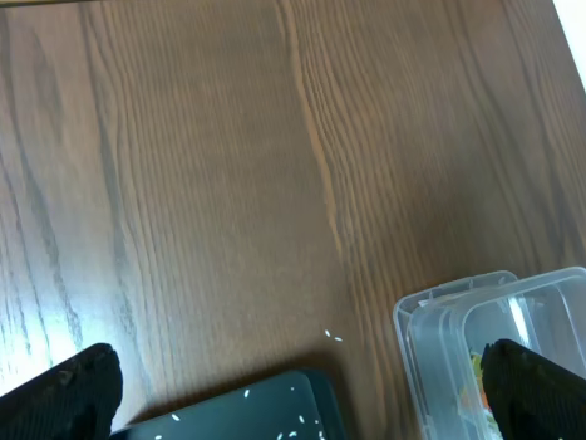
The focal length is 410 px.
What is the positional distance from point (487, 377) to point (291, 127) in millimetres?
341

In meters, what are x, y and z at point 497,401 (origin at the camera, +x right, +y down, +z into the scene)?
(0.046, 0.041, 0.090)

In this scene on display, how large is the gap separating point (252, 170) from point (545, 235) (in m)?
0.323

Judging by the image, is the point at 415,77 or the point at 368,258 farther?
the point at 415,77

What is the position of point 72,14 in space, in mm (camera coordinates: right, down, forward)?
(-211, -196, 389)

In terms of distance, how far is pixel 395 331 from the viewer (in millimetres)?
387

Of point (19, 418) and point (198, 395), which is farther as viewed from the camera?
point (198, 395)

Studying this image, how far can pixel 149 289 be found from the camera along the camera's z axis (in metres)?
0.356

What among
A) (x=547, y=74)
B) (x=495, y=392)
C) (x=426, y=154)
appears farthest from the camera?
(x=547, y=74)

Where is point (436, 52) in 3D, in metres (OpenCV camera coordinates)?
(0.161, -0.189, 0.455)

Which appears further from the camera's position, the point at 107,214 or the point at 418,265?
the point at 418,265

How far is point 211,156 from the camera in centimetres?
38.7

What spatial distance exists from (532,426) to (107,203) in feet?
1.175

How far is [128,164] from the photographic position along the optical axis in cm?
37.2

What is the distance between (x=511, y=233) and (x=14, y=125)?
0.494 meters

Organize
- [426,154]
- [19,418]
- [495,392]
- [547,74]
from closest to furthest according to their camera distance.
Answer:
[19,418] → [495,392] → [426,154] → [547,74]

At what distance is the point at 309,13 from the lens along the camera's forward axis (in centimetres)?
43.6

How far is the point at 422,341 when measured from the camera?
0.373m

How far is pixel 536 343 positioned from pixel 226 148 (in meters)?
0.350

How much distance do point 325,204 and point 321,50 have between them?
16.6cm

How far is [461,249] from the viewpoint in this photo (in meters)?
0.415

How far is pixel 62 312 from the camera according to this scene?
1.114ft

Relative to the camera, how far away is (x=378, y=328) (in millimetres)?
384
